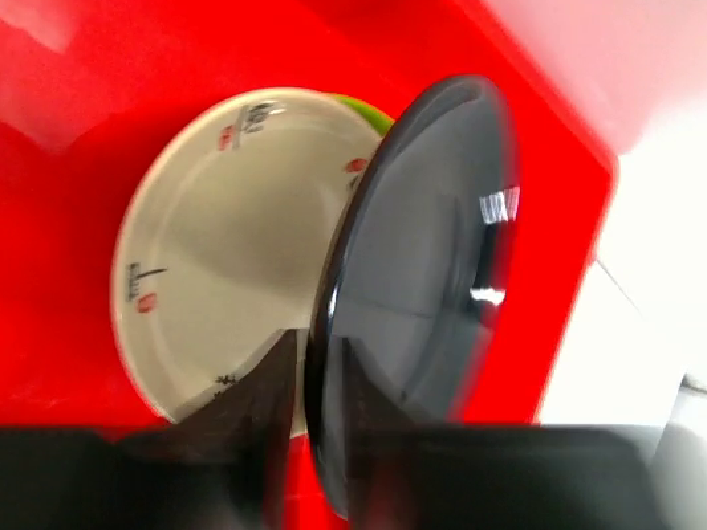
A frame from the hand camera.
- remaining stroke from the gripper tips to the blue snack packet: no blue snack packet in view
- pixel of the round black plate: (423, 266)
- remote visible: false
